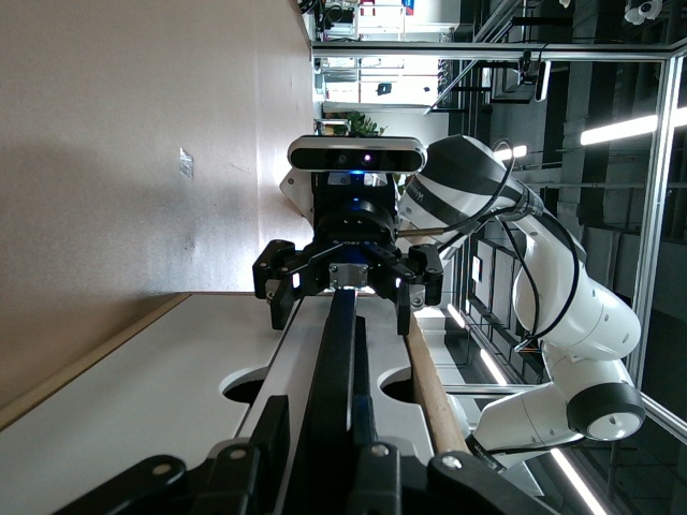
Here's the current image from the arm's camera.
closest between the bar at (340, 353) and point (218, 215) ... The bar at (340, 353).
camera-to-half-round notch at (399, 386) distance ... 230 mm.
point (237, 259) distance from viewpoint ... 559 mm.
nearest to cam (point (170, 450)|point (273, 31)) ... Point (170, 450).
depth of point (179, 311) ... 329 mm.
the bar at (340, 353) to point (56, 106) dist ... 201 mm.
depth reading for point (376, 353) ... 251 mm.
